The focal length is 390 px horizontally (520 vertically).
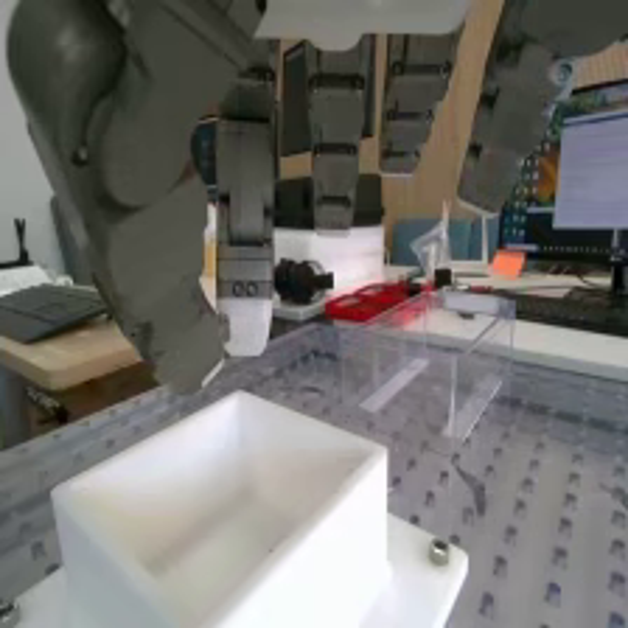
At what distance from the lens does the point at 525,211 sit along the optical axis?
3.388ft

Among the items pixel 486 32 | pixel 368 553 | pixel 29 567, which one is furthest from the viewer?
pixel 486 32

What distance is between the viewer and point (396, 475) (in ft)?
0.914

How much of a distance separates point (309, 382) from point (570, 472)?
249 mm

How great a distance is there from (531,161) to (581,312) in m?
0.365

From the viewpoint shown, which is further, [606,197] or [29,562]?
[606,197]

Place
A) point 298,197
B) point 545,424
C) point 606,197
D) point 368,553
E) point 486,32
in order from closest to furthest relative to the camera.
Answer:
1. point 368,553
2. point 545,424
3. point 606,197
4. point 298,197
5. point 486,32

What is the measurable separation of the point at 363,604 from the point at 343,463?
0.160ft

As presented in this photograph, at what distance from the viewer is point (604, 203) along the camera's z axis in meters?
0.910

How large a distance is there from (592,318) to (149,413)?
33.07 inches

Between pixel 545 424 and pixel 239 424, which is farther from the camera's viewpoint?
pixel 545 424

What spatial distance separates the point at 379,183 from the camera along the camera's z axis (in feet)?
4.666

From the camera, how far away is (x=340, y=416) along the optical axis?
36.0 centimetres

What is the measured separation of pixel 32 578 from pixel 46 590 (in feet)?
0.075

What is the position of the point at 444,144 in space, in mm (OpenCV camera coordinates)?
(938, -944, 2845)

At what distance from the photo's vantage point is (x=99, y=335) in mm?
785

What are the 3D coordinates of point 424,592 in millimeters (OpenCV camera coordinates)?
(51, 100, 181)

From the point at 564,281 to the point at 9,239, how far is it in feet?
8.995

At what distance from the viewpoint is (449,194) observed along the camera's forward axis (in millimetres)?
2864

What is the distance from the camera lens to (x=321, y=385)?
426 mm

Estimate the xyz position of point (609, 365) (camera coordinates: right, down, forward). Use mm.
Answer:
(475, 65, 620)

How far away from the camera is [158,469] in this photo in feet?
0.666
